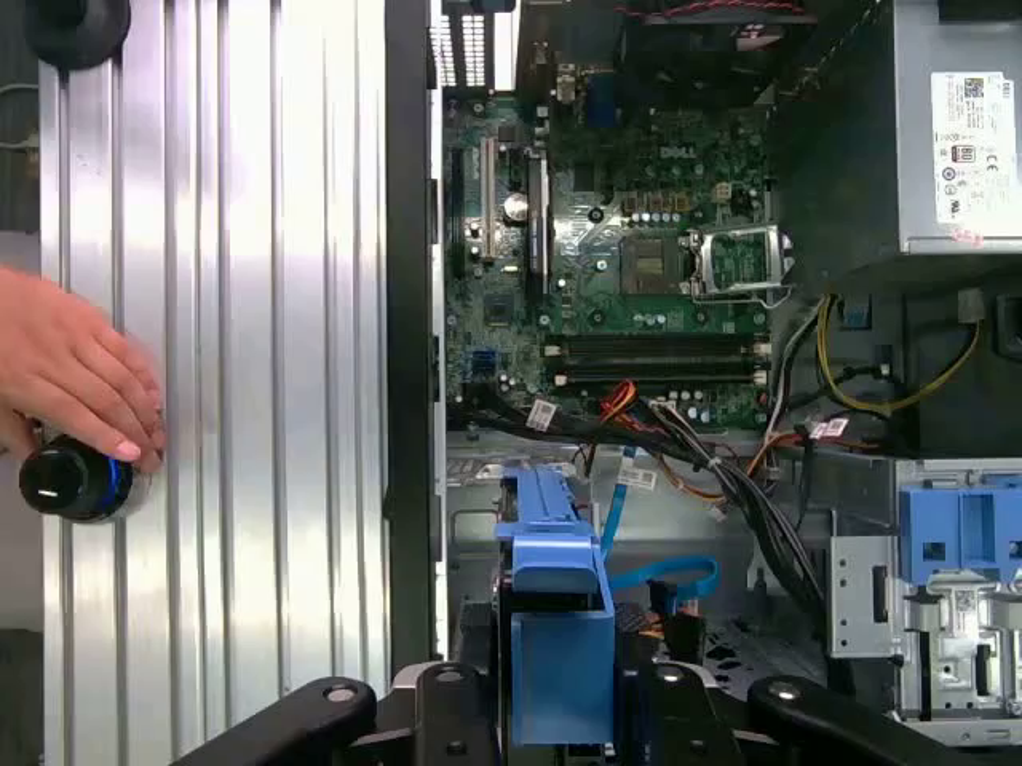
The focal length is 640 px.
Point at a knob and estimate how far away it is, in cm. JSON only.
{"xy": [71, 482], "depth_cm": 41.6}
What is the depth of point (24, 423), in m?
0.430
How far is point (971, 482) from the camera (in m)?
0.310
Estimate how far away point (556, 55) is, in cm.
40.8
